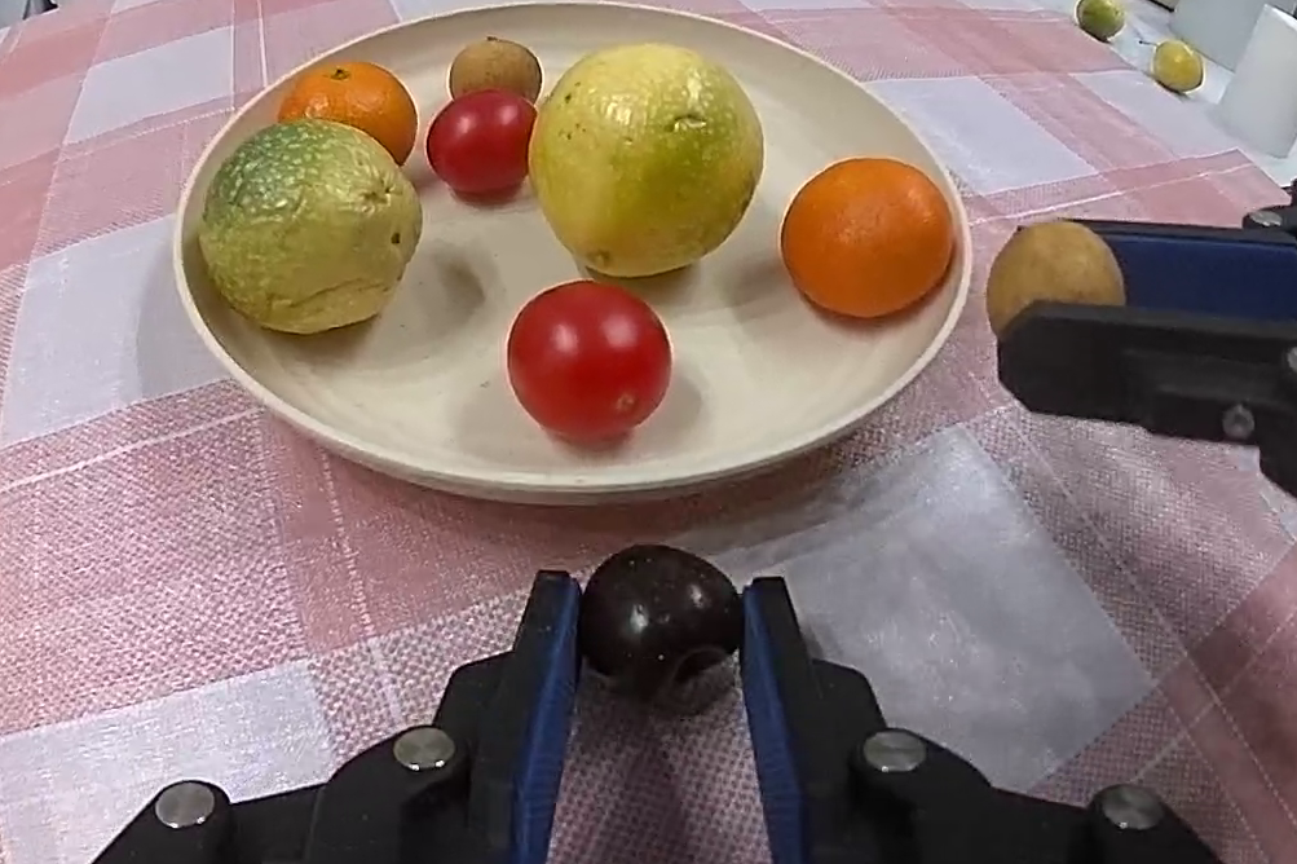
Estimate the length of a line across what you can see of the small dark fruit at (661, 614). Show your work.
Physical span: about 2.2 cm
Edge pixels: (661, 546), (661, 688)
Span in the image = 688 - 546 = 142 px
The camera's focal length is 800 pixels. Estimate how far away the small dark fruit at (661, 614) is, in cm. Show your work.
Distance = focal length * physical span / span in the image = 800 * 2.2 / 142 = 12.4 cm
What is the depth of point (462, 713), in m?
0.085
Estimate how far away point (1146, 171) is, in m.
0.278
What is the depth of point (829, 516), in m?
0.157
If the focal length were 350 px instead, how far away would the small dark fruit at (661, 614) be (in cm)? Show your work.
Distance = focal length * physical span / span in the image = 350 * 2.2 / 142 = 5.4 cm
